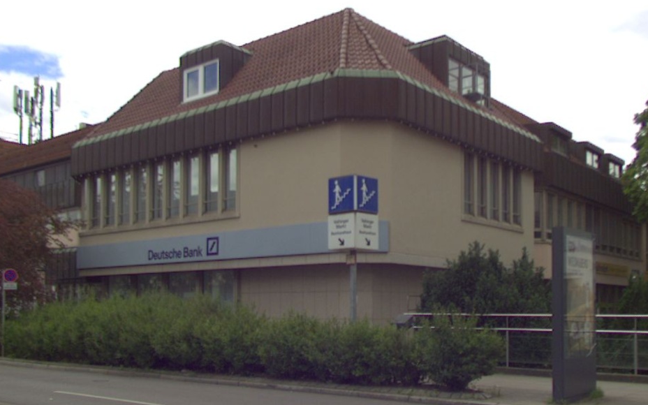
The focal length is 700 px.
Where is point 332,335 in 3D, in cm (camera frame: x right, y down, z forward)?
(15, 233, 1238)

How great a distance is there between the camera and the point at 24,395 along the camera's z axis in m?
11.7

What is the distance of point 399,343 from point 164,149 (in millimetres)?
15947

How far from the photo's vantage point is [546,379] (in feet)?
47.5

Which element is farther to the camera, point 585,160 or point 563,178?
point 585,160

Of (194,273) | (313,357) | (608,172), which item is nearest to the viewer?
(313,357)

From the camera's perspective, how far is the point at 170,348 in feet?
49.9

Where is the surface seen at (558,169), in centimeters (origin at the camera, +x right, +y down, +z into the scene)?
(1071, -142, 3253)

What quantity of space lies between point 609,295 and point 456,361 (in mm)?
32126

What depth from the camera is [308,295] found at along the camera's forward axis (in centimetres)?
2201

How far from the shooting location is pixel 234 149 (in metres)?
24.3

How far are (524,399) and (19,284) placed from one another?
60.6 feet

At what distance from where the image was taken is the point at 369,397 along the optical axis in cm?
1145

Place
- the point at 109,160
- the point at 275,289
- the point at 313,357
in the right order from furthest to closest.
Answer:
the point at 109,160 → the point at 275,289 → the point at 313,357

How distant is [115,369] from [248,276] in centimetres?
750

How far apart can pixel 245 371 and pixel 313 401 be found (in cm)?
336

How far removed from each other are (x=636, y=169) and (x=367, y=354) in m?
27.9

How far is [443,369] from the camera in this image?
11.0m

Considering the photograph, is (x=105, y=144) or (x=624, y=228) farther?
(x=624, y=228)

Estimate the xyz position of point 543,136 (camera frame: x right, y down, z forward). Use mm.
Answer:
(10392, -2986, 33878)

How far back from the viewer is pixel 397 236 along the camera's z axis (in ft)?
68.2

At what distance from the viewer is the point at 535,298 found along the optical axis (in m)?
15.9

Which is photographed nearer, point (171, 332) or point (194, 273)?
point (171, 332)
